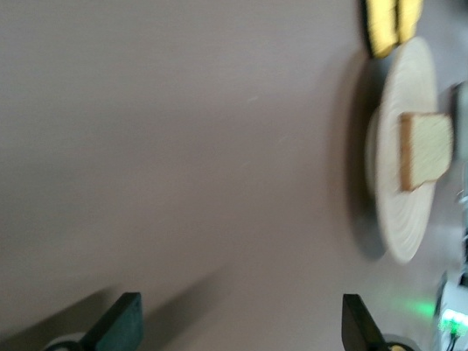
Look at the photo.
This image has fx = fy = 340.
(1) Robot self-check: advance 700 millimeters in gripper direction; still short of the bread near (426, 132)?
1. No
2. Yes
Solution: 1
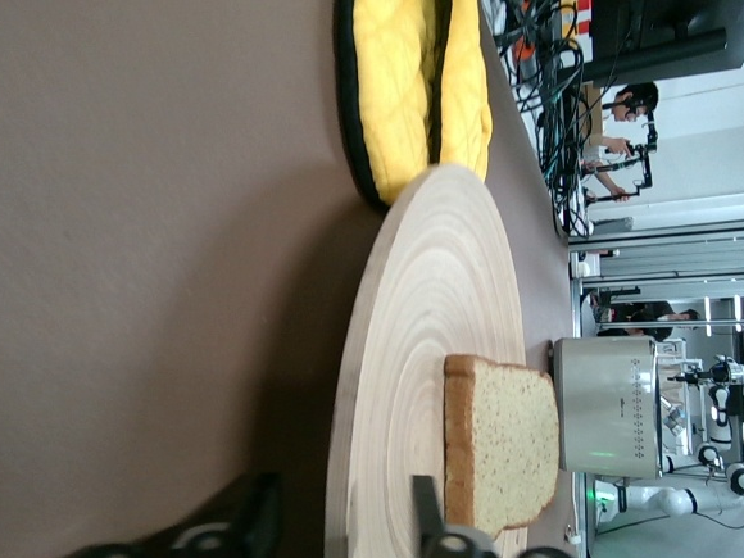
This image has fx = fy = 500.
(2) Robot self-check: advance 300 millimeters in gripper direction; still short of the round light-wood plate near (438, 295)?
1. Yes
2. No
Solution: 2
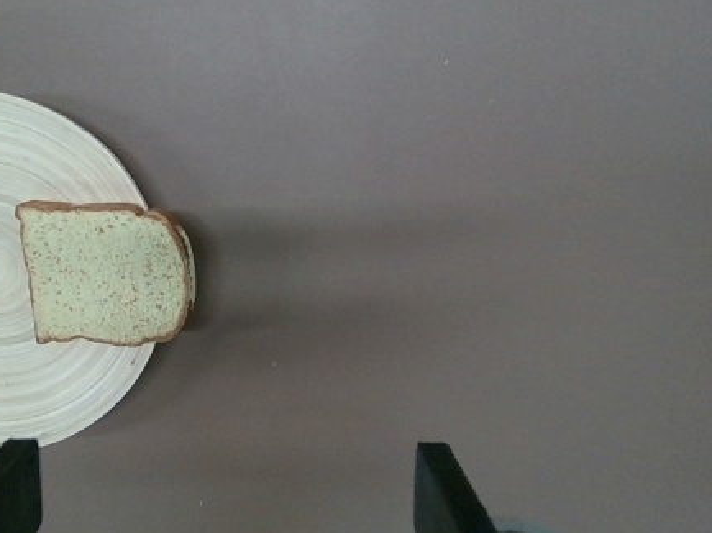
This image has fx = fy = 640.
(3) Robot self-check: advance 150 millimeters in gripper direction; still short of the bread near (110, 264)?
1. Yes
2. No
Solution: 1
